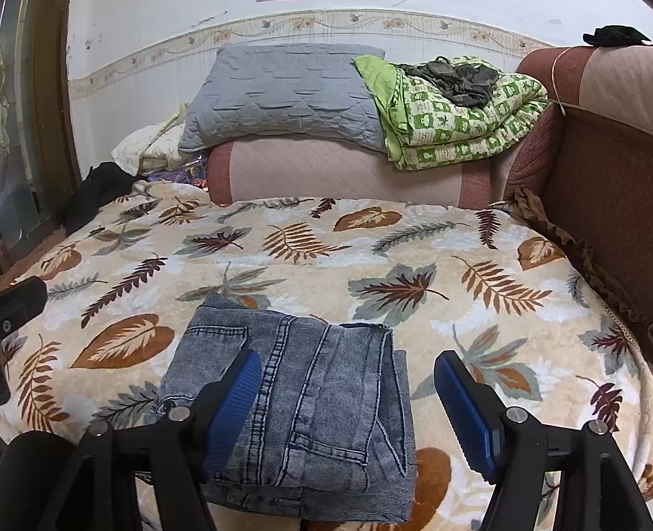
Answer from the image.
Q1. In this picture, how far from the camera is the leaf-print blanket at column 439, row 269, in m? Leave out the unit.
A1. 0.492

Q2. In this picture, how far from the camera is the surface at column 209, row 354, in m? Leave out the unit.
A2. 0.299

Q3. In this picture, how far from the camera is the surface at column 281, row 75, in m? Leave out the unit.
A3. 0.733

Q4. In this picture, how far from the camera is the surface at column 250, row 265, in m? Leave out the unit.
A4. 0.524

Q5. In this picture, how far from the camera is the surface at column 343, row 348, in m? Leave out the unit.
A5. 0.295

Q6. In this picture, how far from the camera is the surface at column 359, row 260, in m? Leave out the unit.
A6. 0.528

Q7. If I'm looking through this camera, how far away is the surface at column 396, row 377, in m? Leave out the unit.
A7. 0.285

